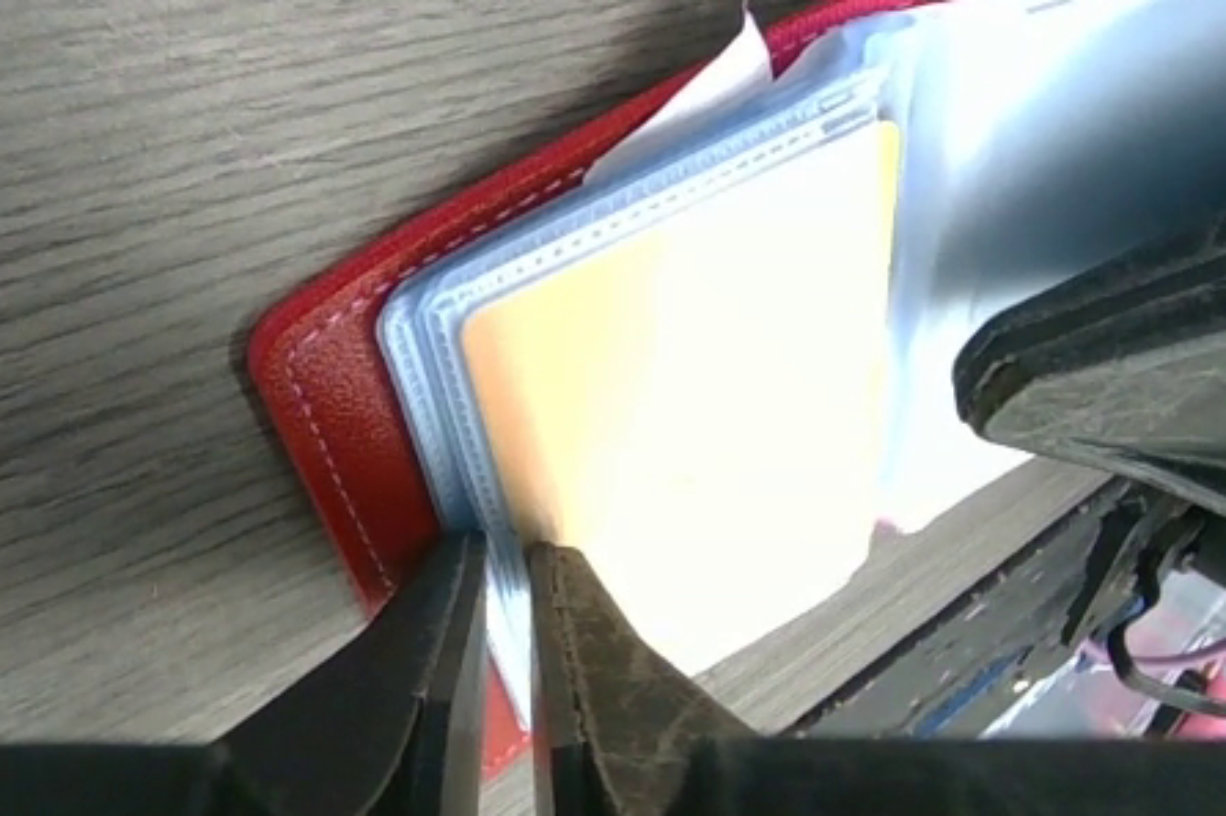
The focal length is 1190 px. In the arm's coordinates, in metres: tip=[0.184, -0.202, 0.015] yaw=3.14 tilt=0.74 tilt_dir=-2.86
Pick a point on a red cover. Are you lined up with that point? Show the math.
Red cover: at (320, 377)
Where the gripper would land if lowered straight down: (494, 556)
Gap right in the picture ≈ -0.020 m
Gap up in the picture ≈ 0.036 m
Picture right, in the arm's axes = (cos(yaw), sin(yaw)) = (cos(3.14), sin(3.14)) = (-1.000, 0.002)
Picture up, in the arm's axes = (-sin(yaw), cos(yaw)) = (-0.002, -1.000)
Move = gap right × picture right + gap up × picture up = -0.020 × (-1.000, 0.002) + 0.036 × (-0.002, -1.000) = (0.020, -0.036) m
Goal = tip + move = (0.184, -0.202) + (0.020, -0.036) = (0.204, -0.238) m
Length of the move = √(0.020² + (-0.036)²) = 0.041 m
Lined up (within 0.02 m)? 0.041 ≥ 0.02, so no
